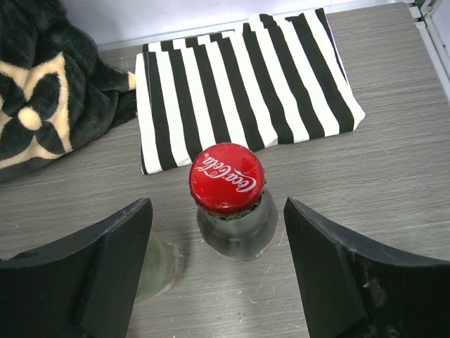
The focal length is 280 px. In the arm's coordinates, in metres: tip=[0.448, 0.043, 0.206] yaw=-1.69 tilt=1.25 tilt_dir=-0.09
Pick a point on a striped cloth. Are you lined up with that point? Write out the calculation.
Striped cloth: at (258, 86)
Spot straight below the gripper: (217, 205)
Error right in the picture ≈ 0.036 m
Error up in the picture ≈ 0.207 m
Picture right, in the arm's axes = (cos(yaw), sin(yaw)) = (cos(-1.69), sin(-1.69)) = (-0.119, -0.993)
Picture up, in the arm's axes = (-sin(yaw), cos(yaw)) = (0.993, -0.119)
Move = error right × picture right + error up × picture up = 0.036 × (-0.119, -0.993) + 0.207 × (0.993, -0.119) = (0.201, -0.060) m
Target = tip + move = (0.448, 0.043) + (0.201, -0.060) = (0.649, -0.017) m
Distance to move = √(0.201² + (-0.060)²) = 0.210 m
Lined up (within 0.02 m)? 0.210 ≥ 0.02, so no
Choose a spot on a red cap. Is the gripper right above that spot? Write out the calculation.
Red cap: at (227, 172)
Spot straight below the gripper: (217, 205)
Error right in the picture ≈ 0.011 m
Error up in the picture ≈ -0.004 m
Picture right, in the arm's axes = (cos(yaw), sin(yaw)) = (cos(-1.69), sin(-1.69)) = (-0.119, -0.993)
Picture up, in the arm's axes = (-sin(yaw), cos(yaw)) = (0.993, -0.119)
Move = error right × picture right + error up × picture up = 0.011 × (-0.119, -0.993) + (-0.004) × (0.993, -0.119) = (-0.005, -0.010) m
Target = tip + move = (0.448, 0.043) + (-0.005, -0.010) = (0.443, 0.033) m
Distance to move = √((-0.005)² + (-0.010)²) = 0.011 m
Lined up (within 0.02 m)? 0.011 < 0.02, so yes
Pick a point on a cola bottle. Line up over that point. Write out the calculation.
Cola bottle: at (236, 211)
Spot straight below the gripper: (217, 205)
Error right in the picture ≈ 0.013 m
Error up in the picture ≈ -0.016 m
Picture right, in the arm's axes = (cos(yaw), sin(yaw)) = (cos(-1.69), sin(-1.69)) = (-0.119, -0.993)
Picture up, in the arm's axes = (-sin(yaw), cos(yaw)) = (0.993, -0.119)
Move = error right × picture right + error up × picture up = 0.013 × (-0.119, -0.993) + (-0.016) × (0.993, -0.119) = (-0.017, -0.011) m
Target = tip + move = (0.448, 0.043) + (-0.017, -0.011) = (0.431, 0.032) m
Distance to move = √((-0.017)² + (-0.011)²) = 0.02025 m
Lined up before the move (within 0.02 m)? 0.02025 ≥ 0.02, so no
